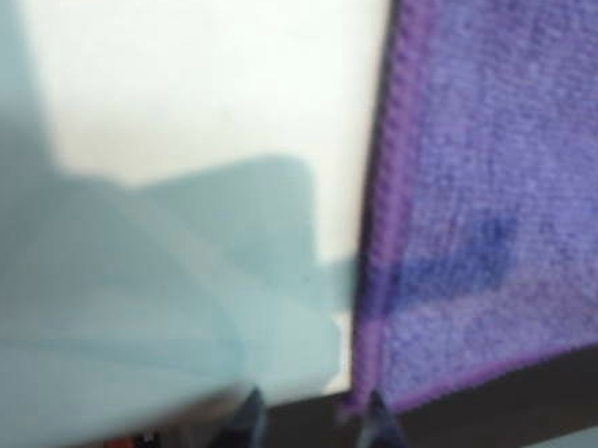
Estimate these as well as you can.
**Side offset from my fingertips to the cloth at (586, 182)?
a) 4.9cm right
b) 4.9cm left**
a

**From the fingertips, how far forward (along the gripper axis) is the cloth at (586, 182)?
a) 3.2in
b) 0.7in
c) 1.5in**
c

